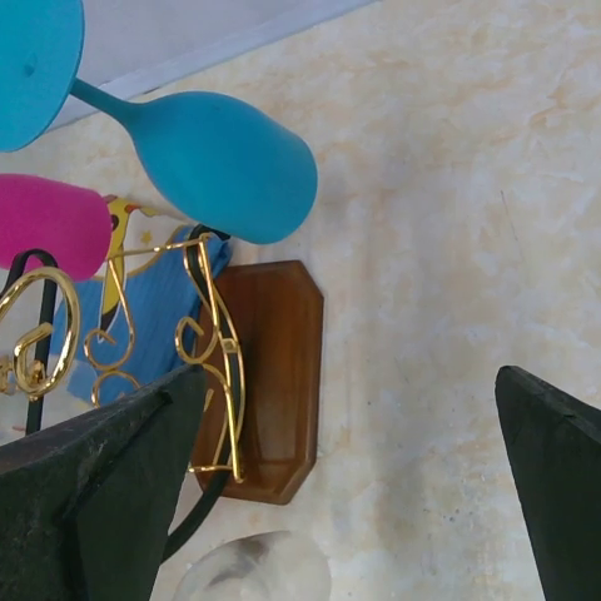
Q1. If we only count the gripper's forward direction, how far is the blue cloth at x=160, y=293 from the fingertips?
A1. About 0.252m

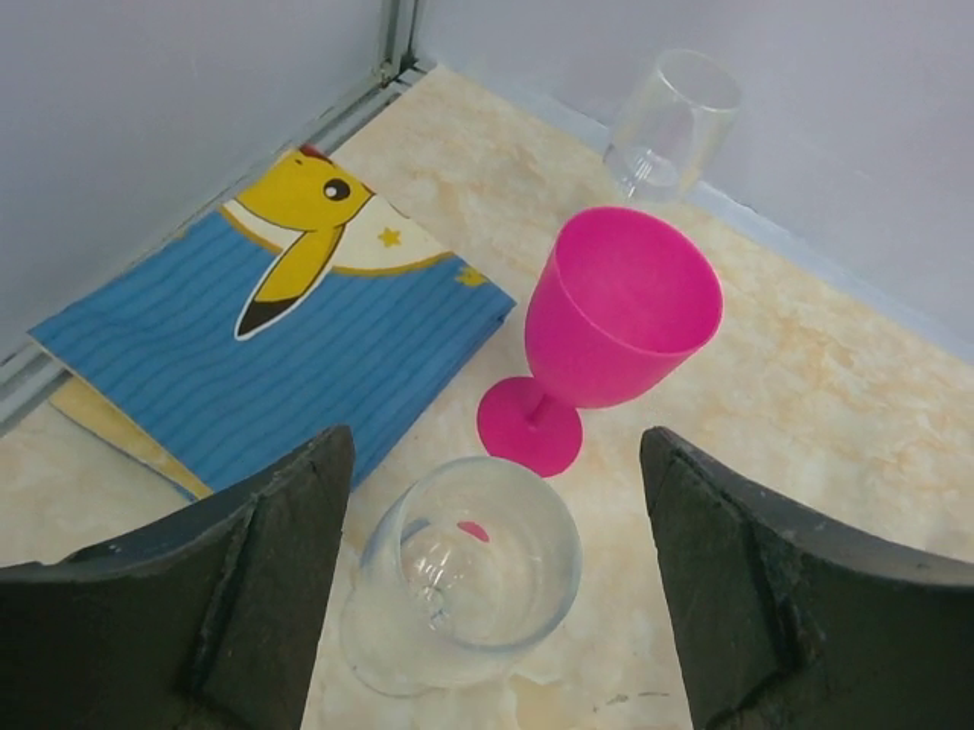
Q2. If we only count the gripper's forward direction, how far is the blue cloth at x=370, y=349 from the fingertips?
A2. About 0.172m

